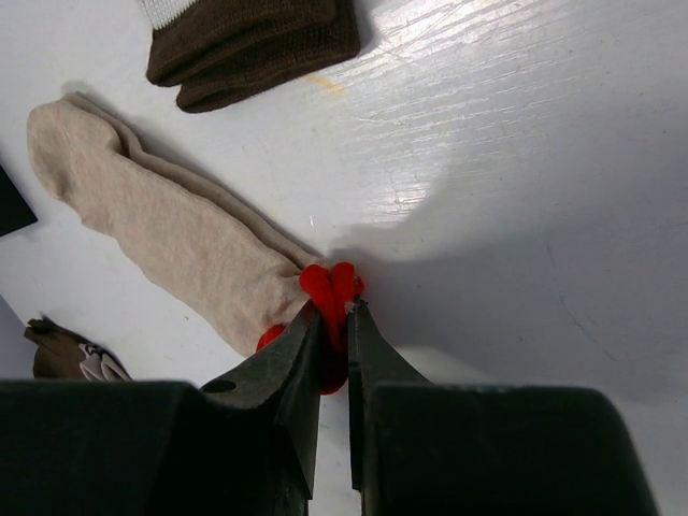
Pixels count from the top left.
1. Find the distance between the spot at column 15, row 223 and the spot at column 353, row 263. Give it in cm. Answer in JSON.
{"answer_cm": 29.7}
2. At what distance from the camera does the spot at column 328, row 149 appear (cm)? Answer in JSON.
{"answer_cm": 12.8}
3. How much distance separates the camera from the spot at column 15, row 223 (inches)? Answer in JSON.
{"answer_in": 12.1}
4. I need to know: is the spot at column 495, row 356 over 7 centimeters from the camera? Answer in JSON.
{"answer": true}
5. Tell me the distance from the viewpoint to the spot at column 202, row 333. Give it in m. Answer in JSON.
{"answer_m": 0.253}
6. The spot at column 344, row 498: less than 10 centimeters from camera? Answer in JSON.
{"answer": false}
